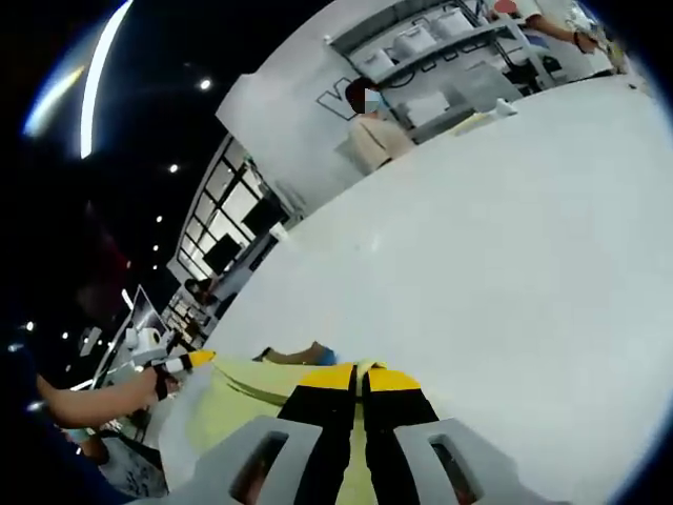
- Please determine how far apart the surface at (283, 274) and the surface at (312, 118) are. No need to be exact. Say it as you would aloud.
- eight feet
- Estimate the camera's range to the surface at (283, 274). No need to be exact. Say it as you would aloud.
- two feet
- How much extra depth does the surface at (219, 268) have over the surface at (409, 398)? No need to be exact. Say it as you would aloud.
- nine feet
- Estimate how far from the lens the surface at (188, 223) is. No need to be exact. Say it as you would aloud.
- fifteen feet
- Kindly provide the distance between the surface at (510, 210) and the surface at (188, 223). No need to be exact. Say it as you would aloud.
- twenty-one feet
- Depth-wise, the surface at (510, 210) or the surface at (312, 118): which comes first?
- the surface at (510, 210)
